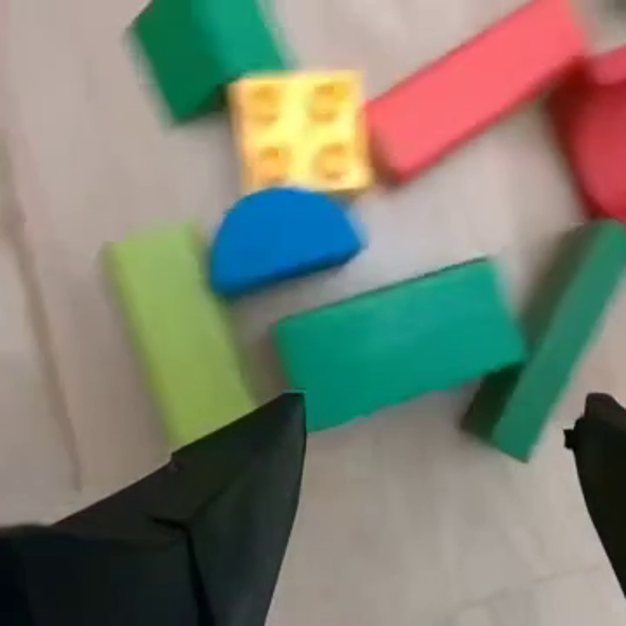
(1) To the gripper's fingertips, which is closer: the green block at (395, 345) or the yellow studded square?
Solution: The green block
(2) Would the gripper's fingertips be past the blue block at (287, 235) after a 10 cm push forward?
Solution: Yes
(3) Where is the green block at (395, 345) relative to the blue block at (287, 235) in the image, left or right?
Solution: Right
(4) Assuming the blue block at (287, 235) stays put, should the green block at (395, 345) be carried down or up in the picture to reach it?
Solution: Up
